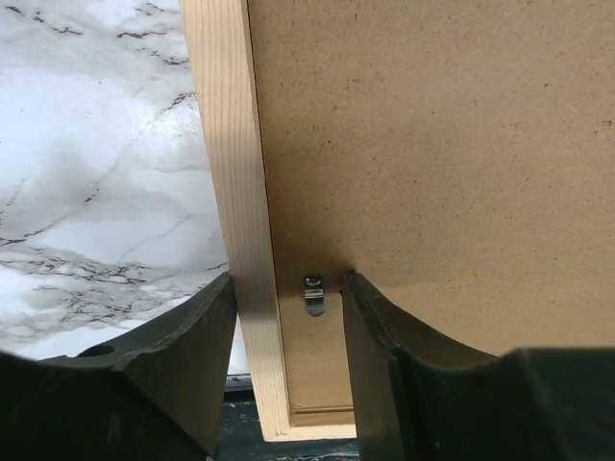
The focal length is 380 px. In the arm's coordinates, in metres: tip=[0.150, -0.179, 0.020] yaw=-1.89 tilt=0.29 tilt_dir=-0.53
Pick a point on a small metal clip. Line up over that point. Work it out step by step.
Small metal clip: pixel (312, 282)
Going straight down, the gripper lands at: (293, 272)
Offset right in the image ≈ 0.008 m
Offset up in the image ≈ -0.005 m
Image right, in the arm's axes = (cos(yaw), sin(yaw)) = (cos(-1.89), sin(-1.89)) = (-0.314, -0.949)
Image up, in the arm's axes = (-sin(yaw), cos(yaw)) = (0.949, -0.314)
Move = offset right × image right + offset up × image up = 0.008 × (-0.314, -0.949) + (-0.005) × (0.949, -0.314) = (-0.007, -0.006) m
New position = tip + move = (0.150, -0.179) + (-0.007, -0.006) = (0.143, -0.185) m
Length of the move = √((-0.007)² + (-0.006)²) = 0.009 m
Lined up before the move (within 0.02 m)? 0.009 < 0.02, so yes
